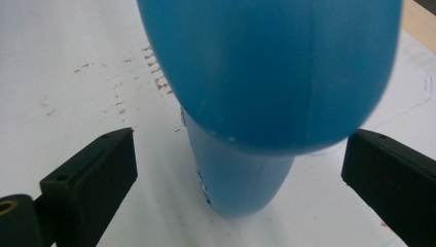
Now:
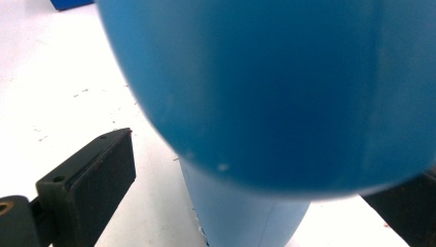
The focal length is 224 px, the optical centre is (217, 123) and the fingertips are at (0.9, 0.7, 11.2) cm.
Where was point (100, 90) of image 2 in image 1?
[101, 64]
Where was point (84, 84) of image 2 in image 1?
[84, 59]
